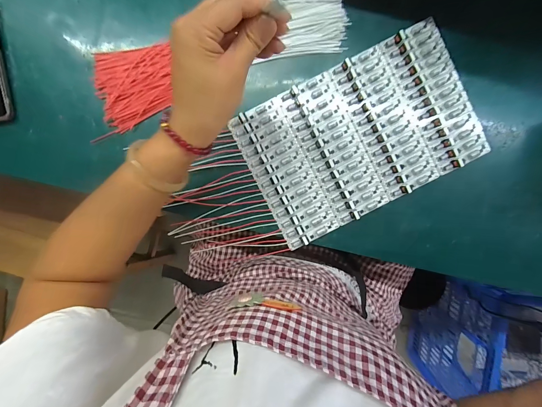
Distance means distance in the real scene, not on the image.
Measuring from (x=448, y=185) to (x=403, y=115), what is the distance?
113 mm

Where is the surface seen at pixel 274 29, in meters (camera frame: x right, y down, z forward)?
(0.003, -0.134, 0.199)

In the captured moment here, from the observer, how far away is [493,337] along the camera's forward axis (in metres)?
0.709

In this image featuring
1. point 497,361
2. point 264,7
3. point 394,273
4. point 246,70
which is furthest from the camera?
point 497,361

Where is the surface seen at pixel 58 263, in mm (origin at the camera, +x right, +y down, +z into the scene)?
(-203, 57, 249)

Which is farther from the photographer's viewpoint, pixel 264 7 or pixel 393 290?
pixel 393 290

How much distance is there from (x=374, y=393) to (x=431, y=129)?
1.019 feet

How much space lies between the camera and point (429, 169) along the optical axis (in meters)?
0.351

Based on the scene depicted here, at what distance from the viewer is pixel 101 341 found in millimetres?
228

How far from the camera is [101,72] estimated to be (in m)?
0.337

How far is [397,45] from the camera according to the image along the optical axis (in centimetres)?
33.3

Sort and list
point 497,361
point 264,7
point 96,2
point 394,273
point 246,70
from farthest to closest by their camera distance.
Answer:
point 497,361
point 394,273
point 96,2
point 246,70
point 264,7

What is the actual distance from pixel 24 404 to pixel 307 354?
7.64 inches

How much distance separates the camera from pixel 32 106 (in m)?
0.348

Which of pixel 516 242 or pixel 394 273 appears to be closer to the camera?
pixel 516 242

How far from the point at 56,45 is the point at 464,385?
1.236 meters

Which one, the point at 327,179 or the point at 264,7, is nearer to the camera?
the point at 264,7

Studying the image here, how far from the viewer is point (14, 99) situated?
344 millimetres

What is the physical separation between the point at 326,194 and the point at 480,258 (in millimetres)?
236

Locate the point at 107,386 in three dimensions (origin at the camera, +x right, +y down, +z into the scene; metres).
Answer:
(-0.129, 0.144, 0.207)

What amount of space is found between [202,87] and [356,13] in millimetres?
263

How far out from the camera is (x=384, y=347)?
0.249 metres

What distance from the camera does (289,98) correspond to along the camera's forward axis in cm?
34.2
